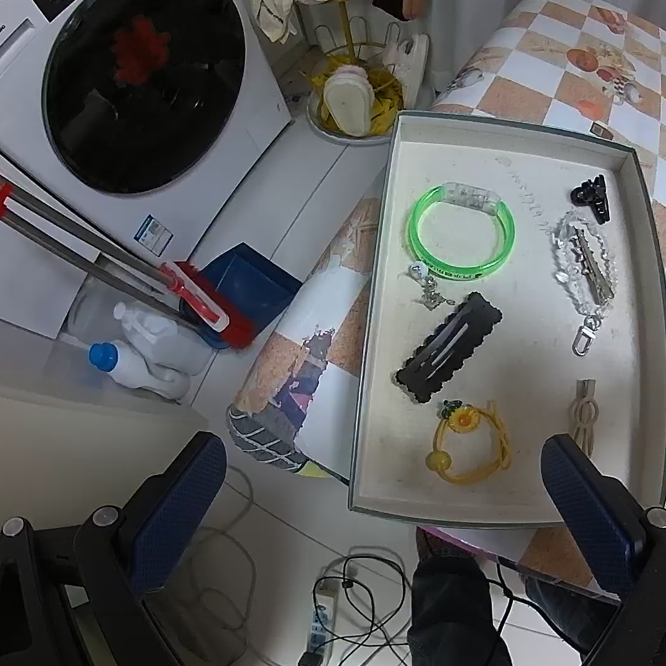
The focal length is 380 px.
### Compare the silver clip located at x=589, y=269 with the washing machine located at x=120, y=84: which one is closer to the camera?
silver clip

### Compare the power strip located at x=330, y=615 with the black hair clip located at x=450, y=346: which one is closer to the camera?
black hair clip

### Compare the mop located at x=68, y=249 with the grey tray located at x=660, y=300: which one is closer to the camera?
grey tray

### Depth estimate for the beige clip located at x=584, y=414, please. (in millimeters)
232

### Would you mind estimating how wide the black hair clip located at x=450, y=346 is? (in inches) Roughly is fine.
1

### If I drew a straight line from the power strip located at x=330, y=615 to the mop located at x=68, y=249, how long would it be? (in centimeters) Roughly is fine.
86

